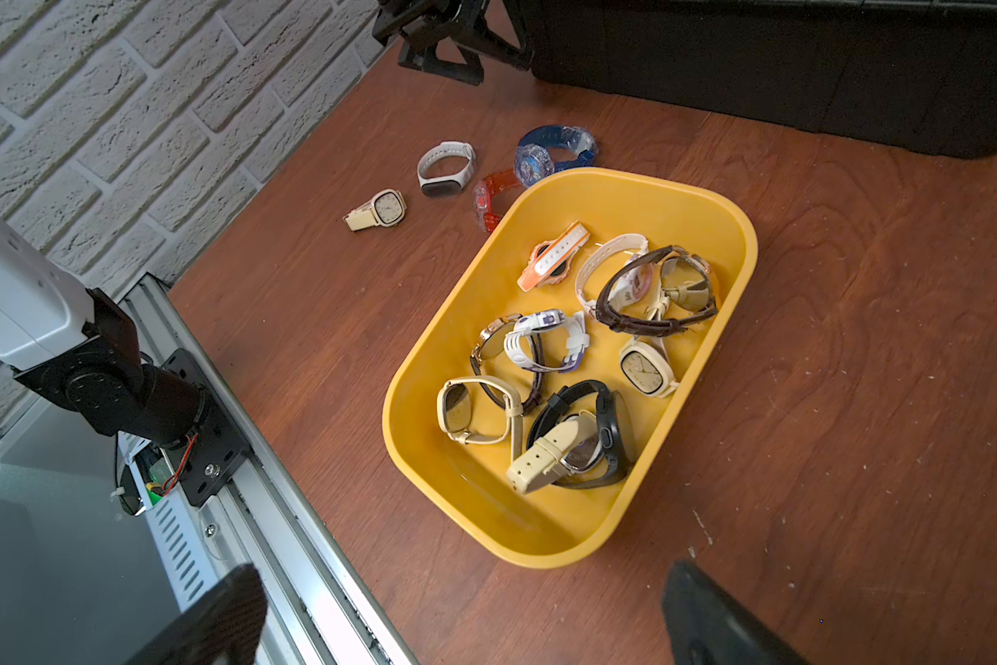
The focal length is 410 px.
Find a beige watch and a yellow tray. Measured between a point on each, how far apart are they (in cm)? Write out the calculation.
Beige watch: pixel (382, 212), depth ≈ 45.3 cm
Yellow tray: pixel (543, 530), depth ≈ 26.4 cm
Offset across the image ≈ 29.2 cm
Depth offset = 45.3 - 26.4 = 18.9 cm
Total distance = √(offset across the image² + depth offset²) = √(29.2² + 18.9²) = 34.8 cm
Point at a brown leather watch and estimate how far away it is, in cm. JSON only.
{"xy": [656, 328], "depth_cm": 25.6}
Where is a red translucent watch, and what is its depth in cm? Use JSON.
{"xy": [503, 179], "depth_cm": 39.8}
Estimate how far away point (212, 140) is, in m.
0.600
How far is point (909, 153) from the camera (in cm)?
28.9
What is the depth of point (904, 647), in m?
0.193
